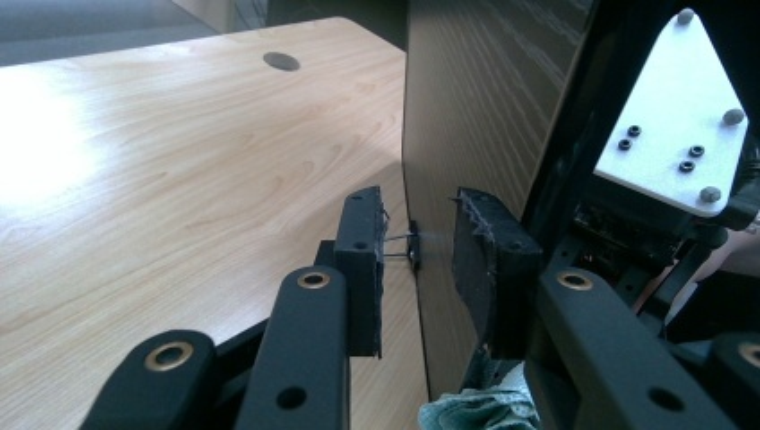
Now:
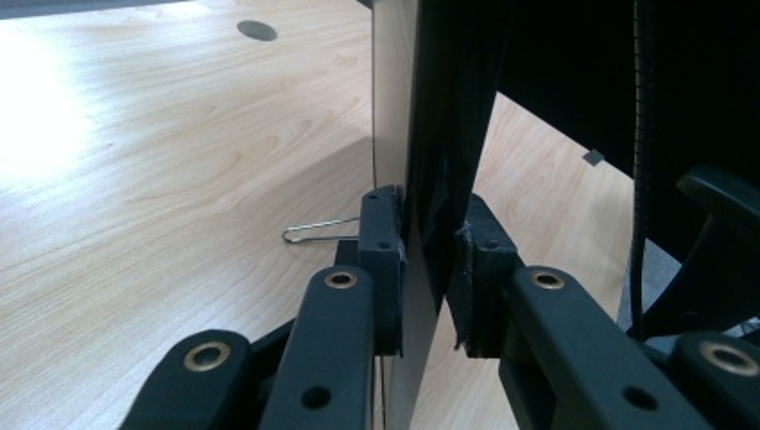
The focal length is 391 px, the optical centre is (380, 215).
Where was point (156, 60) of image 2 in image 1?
[195, 92]
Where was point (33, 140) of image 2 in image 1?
[96, 172]
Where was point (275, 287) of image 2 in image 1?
hidden
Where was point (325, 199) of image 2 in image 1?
hidden
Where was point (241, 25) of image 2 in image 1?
[266, 57]
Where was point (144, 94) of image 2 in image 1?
[188, 125]
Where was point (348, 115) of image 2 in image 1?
[374, 139]
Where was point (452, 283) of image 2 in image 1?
on the gripper
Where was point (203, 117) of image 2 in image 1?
[243, 145]
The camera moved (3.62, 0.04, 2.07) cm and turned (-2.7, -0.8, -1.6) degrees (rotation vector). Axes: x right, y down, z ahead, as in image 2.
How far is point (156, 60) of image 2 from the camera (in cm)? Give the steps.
Same point in image 1: (195, 92)
Lens distortion: small
With the camera's turn undone = (195, 92) rotated by (2.7, 0.8, 1.6) degrees = (202, 67)
Parallax in x = 202 - 156 = 46 px
Pixels from centre = 202 - 380 = -178 px
Depth = (focal length * move right - pixels from centre * move ahead) / parallax = (391 * 3.62 - (-178) * 2.07) / 46 = (1415.42 - (-368.46)) / 46 = 1783.88 / 46 = 38.8 cm
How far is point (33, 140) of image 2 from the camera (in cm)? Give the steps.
Same point in image 1: (96, 172)
Lens distortion: small
With the camera's turn undone = (96, 172) rotated by (2.7, 0.8, 1.6) degrees = (104, 146)
Parallax in x = 104 - 33 = 71 px
Pixels from centre = 104 - 380 = -276 px
Depth = (focal length * move right - pixels from centre * move ahead) / parallax = (391 * 3.62 - (-276) * 2.07) / 71 = (1415.42 - (-571.32)) / 71 = 1986.74 / 71 = 28.0 cm
